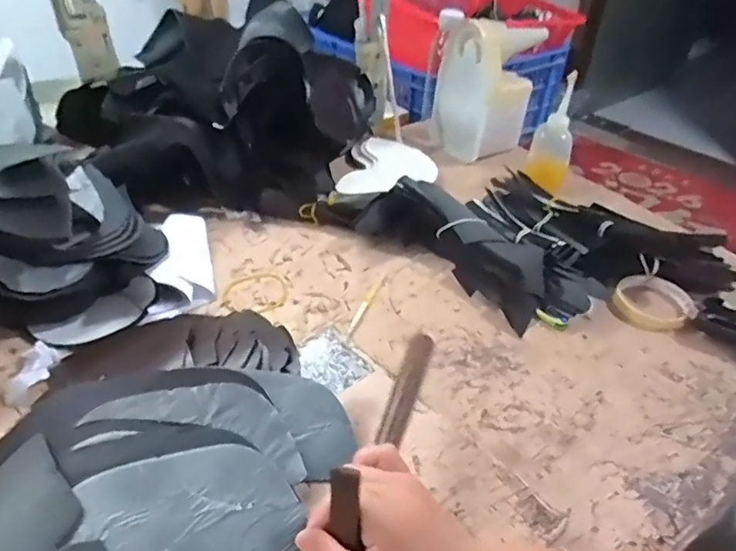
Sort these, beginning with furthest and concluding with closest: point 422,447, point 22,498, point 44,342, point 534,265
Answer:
point 534,265
point 44,342
point 422,447
point 22,498

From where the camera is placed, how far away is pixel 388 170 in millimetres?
871

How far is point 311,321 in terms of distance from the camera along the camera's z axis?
623 millimetres

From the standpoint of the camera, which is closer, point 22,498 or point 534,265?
point 22,498

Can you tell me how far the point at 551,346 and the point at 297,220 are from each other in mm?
377

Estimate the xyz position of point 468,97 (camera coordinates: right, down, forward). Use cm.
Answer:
(16.0, -28.3, 90.2)

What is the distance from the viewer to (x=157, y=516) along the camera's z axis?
0.383m

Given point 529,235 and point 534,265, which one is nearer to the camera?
point 534,265

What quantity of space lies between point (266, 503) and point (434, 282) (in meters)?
0.365

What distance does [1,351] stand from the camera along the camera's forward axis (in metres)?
0.566

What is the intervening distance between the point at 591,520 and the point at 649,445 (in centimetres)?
10.8

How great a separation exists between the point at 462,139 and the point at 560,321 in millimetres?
429

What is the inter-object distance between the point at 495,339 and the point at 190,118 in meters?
0.495

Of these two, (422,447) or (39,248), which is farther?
(39,248)

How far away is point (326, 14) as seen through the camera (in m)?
1.281

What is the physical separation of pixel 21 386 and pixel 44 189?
0.646 feet

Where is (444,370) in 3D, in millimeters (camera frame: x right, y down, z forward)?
(80, 99, 568)

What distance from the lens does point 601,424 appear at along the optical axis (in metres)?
0.518

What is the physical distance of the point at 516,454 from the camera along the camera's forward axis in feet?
1.598

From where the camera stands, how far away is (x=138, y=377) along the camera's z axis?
0.470 metres

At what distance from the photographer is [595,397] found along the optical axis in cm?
54.3

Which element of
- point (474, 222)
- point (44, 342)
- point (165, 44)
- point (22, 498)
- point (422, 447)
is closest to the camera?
point (22, 498)

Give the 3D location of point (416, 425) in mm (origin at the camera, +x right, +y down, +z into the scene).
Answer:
(45, 137, 493)
